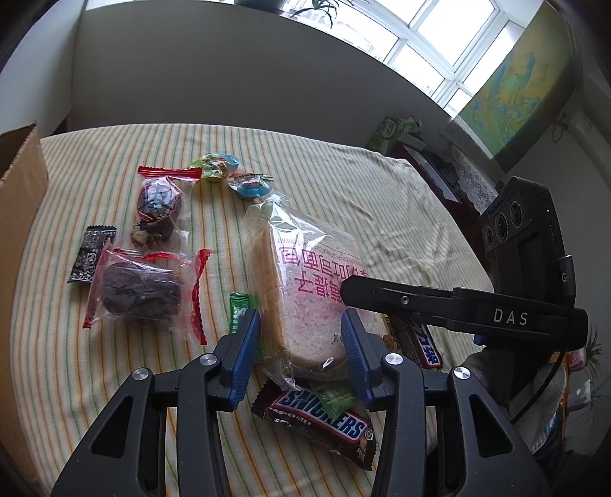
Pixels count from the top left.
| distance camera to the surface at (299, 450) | 105 millimetres |
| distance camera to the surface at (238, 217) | 190 millimetres |
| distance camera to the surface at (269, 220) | 143 millimetres |
